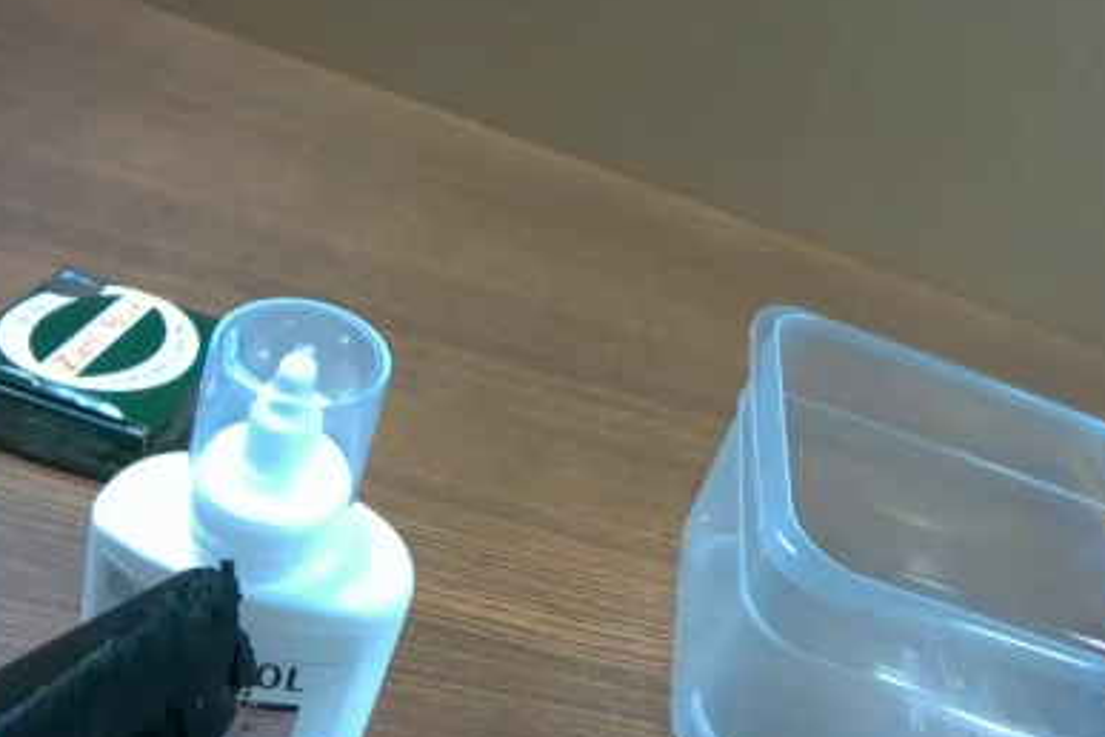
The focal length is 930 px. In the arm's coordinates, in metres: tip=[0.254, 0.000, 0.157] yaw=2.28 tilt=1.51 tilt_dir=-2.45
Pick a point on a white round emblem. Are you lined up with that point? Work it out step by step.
White round emblem: at (64, 355)
Spot straight below the gripper: below the picture
Gap right in the picture ≈ -0.147 m
Gap up in the picture ≈ 0.167 m
Picture right, in the arm's axes = (cos(yaw), sin(yaw)) = (cos(2.28), sin(2.28)) = (-0.651, 0.759)
Picture up, in the arm's axes = (-sin(yaw), cos(yaw)) = (-0.759, -0.651)
Move = gap right · picture right + gap up · picture up = -0.147 · (-0.651, 0.759) + 0.167 · (-0.759, -0.651) = (-0.031, -0.220) m
New position = tip + move = (0.254, 0.000) + (-0.031, -0.220) = (0.223, -0.220) m
Distance to move = √((-0.031)² + (-0.220)²) = 0.222 m
Lined up (within 0.02 m)? 0.222 ≥ 0.02, so no
